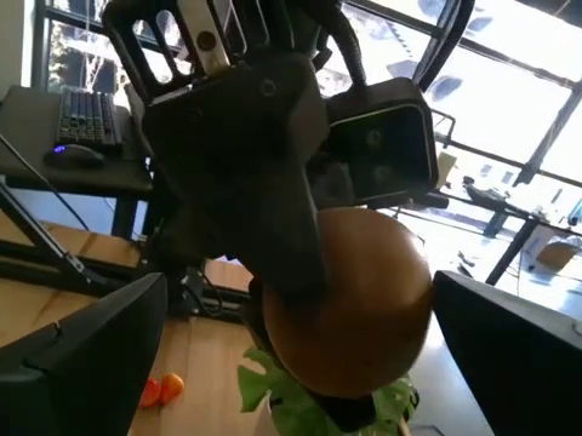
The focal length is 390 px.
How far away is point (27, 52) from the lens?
2.855 metres

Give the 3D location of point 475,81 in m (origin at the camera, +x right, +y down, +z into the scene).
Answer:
(1.622, -1.201, 3.513)

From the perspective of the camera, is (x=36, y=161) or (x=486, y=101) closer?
(x=36, y=161)

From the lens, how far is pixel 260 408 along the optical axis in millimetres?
553

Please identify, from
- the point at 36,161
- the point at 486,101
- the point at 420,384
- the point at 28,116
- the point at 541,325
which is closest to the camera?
the point at 541,325

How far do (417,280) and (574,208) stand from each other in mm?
4817

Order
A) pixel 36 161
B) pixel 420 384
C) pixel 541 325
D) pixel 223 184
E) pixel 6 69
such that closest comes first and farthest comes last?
pixel 541 325
pixel 223 184
pixel 36 161
pixel 420 384
pixel 6 69

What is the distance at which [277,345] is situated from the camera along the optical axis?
0.105m

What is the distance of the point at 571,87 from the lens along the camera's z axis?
11.685 feet

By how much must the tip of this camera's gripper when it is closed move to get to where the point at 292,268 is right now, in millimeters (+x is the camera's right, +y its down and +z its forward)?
(-4, -7, -18)

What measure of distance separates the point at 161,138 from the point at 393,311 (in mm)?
85

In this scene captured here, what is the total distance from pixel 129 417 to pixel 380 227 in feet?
0.246

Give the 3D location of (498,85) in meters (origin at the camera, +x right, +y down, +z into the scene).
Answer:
(1.830, -1.172, 3.530)

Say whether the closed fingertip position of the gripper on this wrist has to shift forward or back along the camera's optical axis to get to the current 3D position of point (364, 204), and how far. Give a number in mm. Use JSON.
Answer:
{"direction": "forward", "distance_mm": 90}

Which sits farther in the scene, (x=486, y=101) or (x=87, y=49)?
(x=486, y=101)

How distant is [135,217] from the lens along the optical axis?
896 mm

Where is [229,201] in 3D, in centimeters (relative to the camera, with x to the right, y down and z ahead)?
(-1.7, -0.4, 10.6)

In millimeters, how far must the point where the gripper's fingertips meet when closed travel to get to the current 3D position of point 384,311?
23

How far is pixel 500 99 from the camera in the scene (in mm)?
3583

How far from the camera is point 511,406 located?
0.080 metres

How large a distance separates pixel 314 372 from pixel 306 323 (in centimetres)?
1.4

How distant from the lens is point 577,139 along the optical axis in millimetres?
3744

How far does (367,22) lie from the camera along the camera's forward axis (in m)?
3.267

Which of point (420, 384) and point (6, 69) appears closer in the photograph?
point (420, 384)

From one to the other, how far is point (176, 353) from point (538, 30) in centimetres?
397.9

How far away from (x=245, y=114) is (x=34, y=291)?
631 millimetres

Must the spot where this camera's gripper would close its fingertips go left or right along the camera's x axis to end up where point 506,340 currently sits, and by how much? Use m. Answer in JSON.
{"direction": "right", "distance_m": 0.039}
